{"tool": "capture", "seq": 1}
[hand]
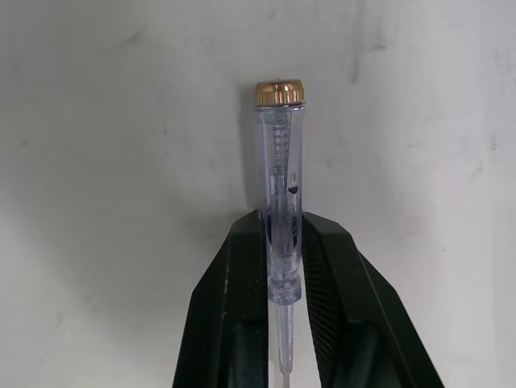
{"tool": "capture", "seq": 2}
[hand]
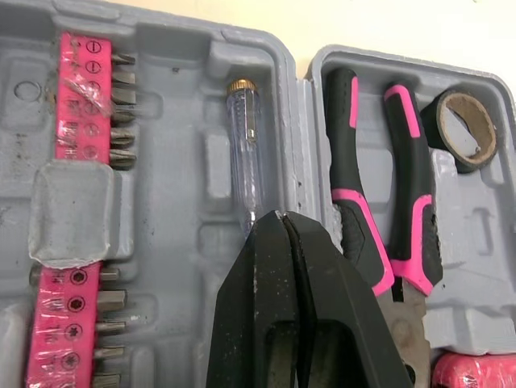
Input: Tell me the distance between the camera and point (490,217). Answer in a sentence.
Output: From the look of it, point (490,217) is 15.6 cm from the camera.
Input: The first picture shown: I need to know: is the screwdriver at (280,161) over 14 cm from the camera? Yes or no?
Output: no
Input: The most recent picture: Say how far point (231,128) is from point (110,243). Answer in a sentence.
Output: Taking depth into account, point (231,128) and point (110,243) are 6.1 cm apart.
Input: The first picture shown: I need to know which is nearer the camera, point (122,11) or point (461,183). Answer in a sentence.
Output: Of point (122,11) and point (461,183), the one in front from the camera's view is point (122,11).
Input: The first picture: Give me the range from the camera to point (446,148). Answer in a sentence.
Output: Measured from the camera, point (446,148) is 9.9 cm away.
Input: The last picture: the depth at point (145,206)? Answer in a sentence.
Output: Point (145,206) has a depth from the camera of 10.9 cm.
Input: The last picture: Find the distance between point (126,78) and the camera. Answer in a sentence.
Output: The camera sees point (126,78) at a depth of 11.6 cm.
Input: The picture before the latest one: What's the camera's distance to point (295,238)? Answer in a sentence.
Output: Measured from the camera, point (295,238) is 9.6 cm away.
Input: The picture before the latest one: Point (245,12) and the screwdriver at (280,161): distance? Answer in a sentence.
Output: In the real scene, point (245,12) and the screwdriver at (280,161) are separated by 3.9 cm, point to point.
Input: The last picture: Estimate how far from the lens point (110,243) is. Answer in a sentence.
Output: Point (110,243) appears at a camera distance of 9.8 cm.
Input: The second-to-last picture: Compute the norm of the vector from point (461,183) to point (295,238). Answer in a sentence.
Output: A string stretched from point (461,183) to point (295,238) would measure 6.0 cm.
